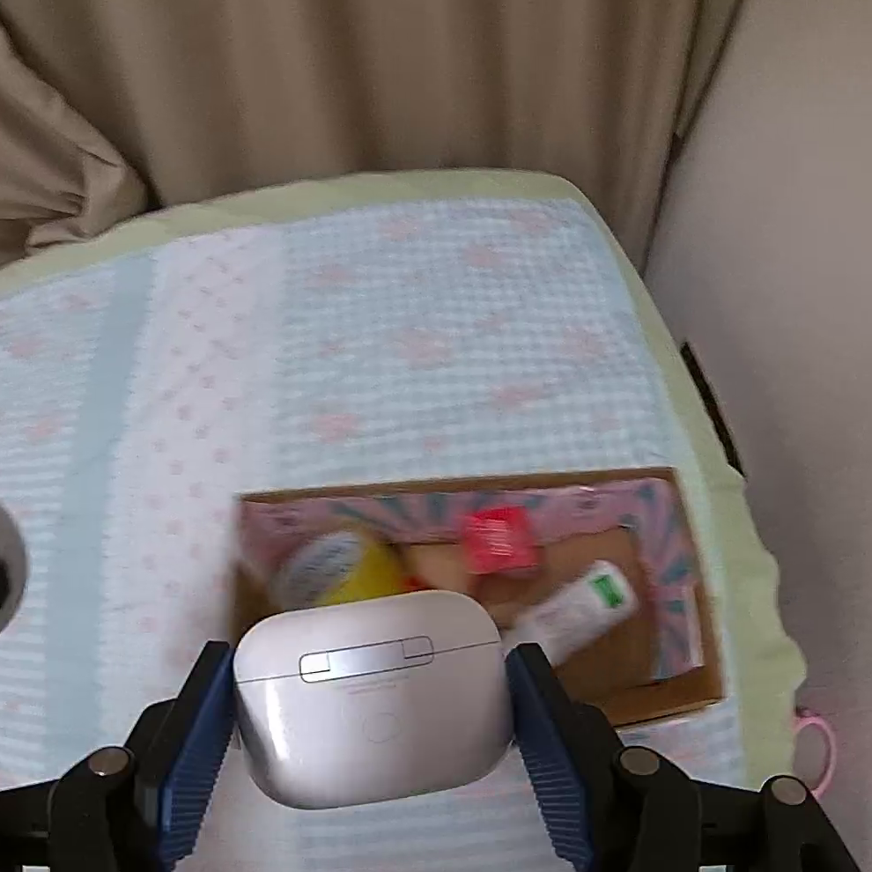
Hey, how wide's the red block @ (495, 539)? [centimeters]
4.9cm.

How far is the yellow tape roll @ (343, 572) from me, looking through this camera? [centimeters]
36.0cm.

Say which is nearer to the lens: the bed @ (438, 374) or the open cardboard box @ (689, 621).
The open cardboard box.

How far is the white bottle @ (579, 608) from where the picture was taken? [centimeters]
36.1cm.

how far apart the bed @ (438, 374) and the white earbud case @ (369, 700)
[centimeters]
46.0cm.

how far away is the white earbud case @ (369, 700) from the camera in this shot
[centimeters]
9.0cm.

